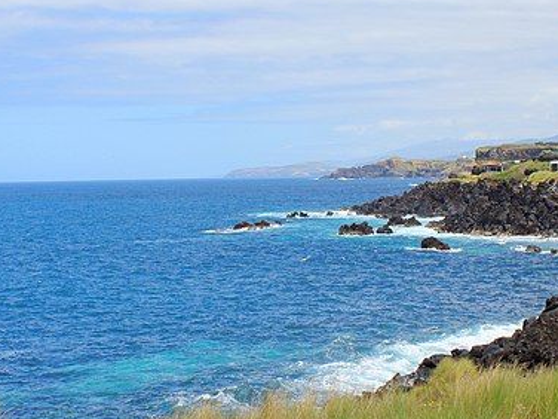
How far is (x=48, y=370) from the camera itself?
85.1 feet

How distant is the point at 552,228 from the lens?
6866 cm

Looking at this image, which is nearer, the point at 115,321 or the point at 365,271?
the point at 115,321

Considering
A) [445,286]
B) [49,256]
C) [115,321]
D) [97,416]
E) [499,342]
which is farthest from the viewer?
[49,256]

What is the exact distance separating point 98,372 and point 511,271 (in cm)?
2779

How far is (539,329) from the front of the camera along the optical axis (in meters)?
23.5

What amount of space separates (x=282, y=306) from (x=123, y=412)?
16.9 m

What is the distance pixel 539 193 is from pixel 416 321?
51.0 metres

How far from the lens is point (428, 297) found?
37855 millimetres

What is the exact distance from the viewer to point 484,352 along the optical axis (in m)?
22.3

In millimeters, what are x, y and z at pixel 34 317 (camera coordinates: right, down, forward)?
(-10879, 4785, 36635)

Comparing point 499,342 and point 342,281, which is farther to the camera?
point 342,281

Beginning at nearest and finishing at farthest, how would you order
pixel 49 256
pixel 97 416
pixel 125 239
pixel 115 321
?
pixel 97 416 < pixel 115 321 < pixel 49 256 < pixel 125 239

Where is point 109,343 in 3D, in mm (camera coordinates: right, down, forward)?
(-6228, 4910, 30207)

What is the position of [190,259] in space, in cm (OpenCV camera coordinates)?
(-641, 360, 5957)

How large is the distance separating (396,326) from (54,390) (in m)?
13.5

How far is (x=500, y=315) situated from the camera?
32.7 m

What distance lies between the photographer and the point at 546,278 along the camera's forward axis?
1669 inches

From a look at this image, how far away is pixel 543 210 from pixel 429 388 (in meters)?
66.7

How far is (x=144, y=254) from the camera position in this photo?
6352cm

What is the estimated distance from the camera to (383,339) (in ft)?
95.0

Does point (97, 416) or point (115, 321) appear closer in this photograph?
point (97, 416)

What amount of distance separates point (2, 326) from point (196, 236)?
45567 mm
